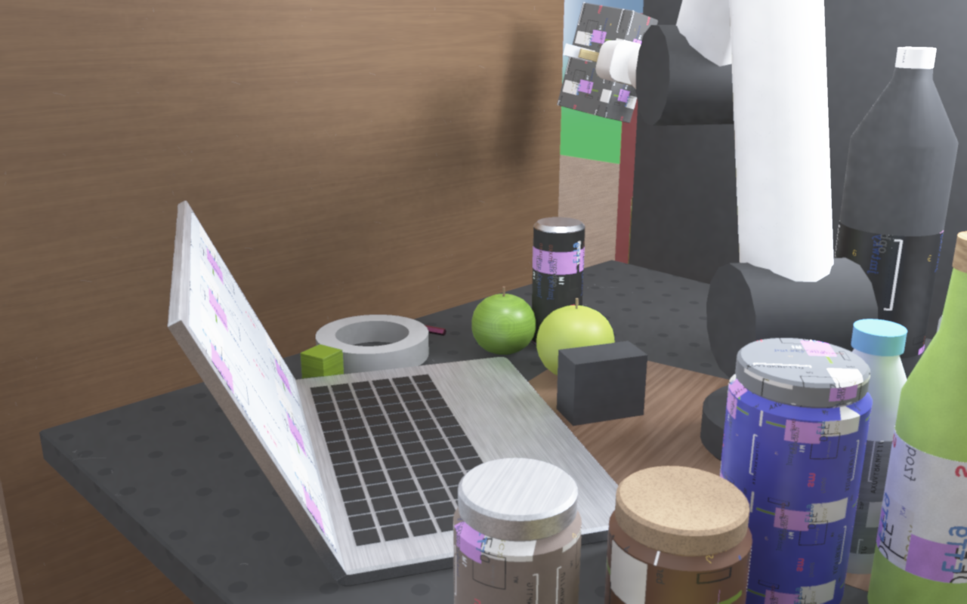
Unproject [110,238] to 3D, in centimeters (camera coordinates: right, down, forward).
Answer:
(-36.7, -6.3, 88.9)

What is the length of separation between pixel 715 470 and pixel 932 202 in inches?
12.18

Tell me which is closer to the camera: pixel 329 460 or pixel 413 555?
pixel 413 555

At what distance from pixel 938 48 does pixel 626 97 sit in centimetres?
34.6

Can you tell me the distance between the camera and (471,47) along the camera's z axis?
45.59 inches

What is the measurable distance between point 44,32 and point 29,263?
0.690ft

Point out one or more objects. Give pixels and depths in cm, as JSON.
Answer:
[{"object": "can", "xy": [557, 266], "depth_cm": 91.2}, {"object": "jar", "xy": [797, 463], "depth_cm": 49.6}]

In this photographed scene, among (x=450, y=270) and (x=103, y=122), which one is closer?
(x=103, y=122)

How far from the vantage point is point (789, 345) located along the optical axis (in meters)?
0.539

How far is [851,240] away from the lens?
2.679ft

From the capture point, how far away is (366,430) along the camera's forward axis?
0.742m

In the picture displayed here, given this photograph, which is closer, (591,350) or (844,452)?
(844,452)

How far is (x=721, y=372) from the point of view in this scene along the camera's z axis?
89.4 cm

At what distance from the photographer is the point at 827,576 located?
522 mm

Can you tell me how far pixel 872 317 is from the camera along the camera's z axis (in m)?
0.671

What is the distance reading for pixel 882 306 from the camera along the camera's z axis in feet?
2.656

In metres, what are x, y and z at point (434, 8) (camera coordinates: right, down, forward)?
(-0.060, -0.359, 1.103)

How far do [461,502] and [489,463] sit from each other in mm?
37
